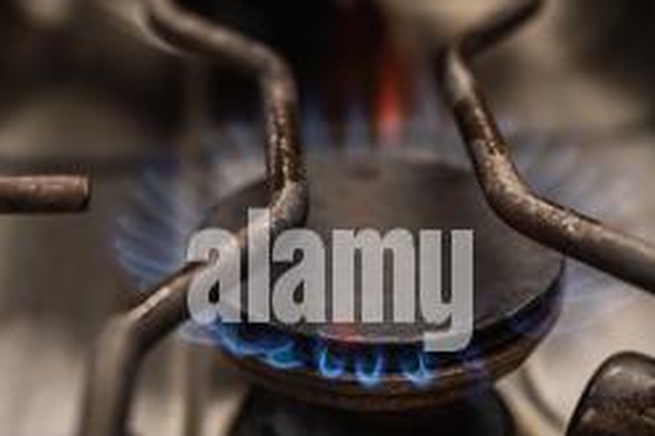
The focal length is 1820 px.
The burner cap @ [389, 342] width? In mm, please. 91
